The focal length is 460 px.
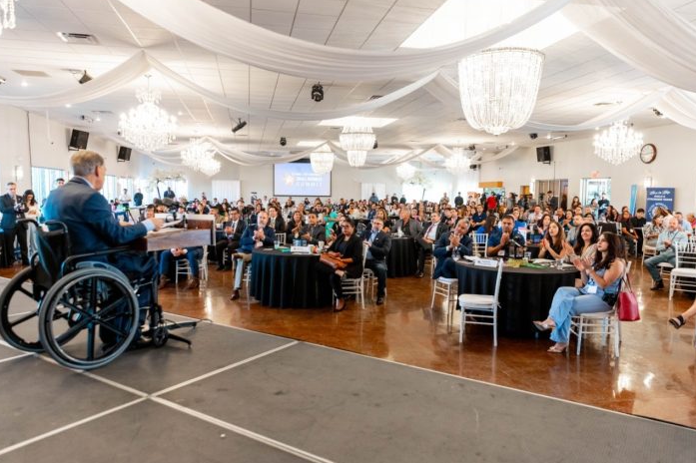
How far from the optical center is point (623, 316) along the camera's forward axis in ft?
13.5

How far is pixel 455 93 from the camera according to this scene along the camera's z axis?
626cm

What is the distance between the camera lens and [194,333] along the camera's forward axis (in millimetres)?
4252

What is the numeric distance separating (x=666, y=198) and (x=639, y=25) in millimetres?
10879

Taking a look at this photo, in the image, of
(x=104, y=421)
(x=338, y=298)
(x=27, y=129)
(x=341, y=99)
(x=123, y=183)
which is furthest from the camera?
(x=123, y=183)

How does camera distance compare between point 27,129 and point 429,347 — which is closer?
point 429,347

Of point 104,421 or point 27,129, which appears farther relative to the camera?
point 27,129

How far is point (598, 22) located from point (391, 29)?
2.19m

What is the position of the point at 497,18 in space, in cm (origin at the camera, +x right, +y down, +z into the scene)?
(171, -243, 523)

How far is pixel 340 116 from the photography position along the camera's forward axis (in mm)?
5855

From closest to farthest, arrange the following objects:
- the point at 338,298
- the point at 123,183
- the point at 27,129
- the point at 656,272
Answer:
the point at 338,298 < the point at 656,272 < the point at 27,129 < the point at 123,183

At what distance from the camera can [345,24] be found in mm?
5203

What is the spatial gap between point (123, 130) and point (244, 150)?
39.1 ft

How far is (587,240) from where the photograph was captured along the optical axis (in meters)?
5.07

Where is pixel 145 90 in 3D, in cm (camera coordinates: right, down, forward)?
(-383, -267, 878)

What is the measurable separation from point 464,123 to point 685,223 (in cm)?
574

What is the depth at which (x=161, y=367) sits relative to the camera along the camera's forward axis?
11.0 ft

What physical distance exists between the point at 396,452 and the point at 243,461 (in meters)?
0.76

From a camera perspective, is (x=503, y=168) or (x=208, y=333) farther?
(x=503, y=168)

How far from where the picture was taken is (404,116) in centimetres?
1135

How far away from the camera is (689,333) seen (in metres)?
5.04

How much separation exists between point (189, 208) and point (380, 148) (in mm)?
8680

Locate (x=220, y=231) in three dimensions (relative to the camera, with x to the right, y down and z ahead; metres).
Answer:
(-2.64, 0.01, 9.58)
